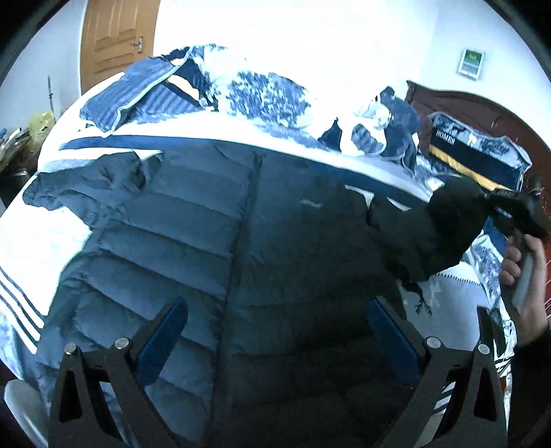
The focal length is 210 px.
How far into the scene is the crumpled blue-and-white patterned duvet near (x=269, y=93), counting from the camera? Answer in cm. ~64.8 centimeters.
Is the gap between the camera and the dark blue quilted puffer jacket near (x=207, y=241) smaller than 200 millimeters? No.
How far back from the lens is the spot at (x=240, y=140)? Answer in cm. ~58.1 centimeters.
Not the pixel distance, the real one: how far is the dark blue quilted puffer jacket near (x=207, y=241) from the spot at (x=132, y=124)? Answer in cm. ~70.4 centimeters.
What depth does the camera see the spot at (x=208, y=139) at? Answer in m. ~0.559 meters.
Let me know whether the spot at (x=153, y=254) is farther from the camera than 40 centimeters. No.
